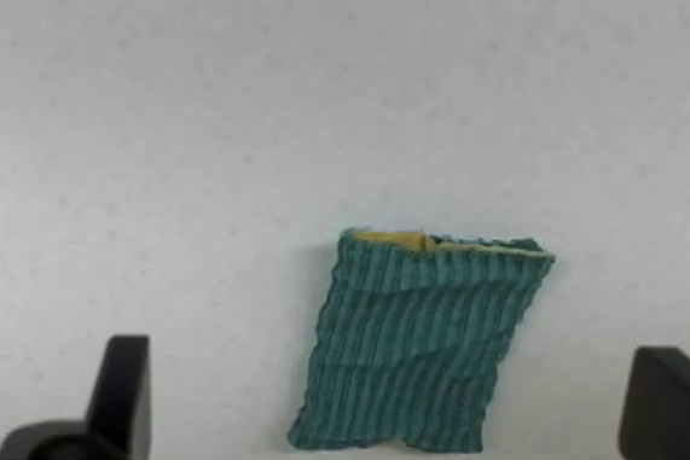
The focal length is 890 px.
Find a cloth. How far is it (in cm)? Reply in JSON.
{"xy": [429, 298], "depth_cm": 34.4}
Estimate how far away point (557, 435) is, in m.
0.392
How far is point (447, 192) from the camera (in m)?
0.350
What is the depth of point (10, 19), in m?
0.329
